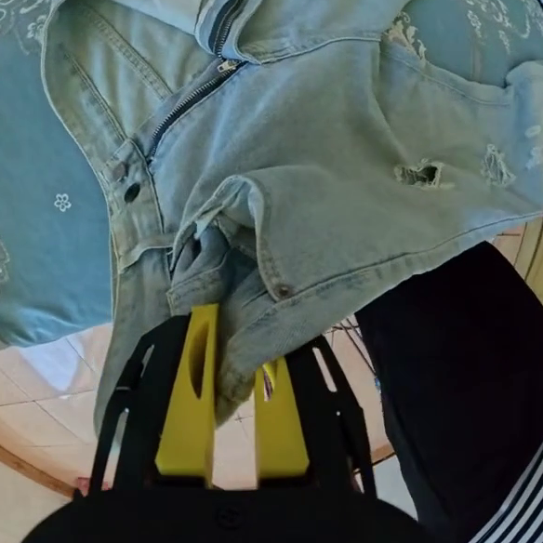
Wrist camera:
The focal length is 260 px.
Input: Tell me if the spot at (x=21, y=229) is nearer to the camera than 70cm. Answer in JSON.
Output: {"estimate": true}
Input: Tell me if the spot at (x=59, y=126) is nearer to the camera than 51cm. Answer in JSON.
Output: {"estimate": true}
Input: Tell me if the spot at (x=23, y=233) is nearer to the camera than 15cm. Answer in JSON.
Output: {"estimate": false}
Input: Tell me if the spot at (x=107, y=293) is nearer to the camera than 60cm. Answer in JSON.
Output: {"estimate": true}
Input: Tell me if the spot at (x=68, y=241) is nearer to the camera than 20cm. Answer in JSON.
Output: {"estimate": false}
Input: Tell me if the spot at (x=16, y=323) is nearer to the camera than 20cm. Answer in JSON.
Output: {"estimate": false}
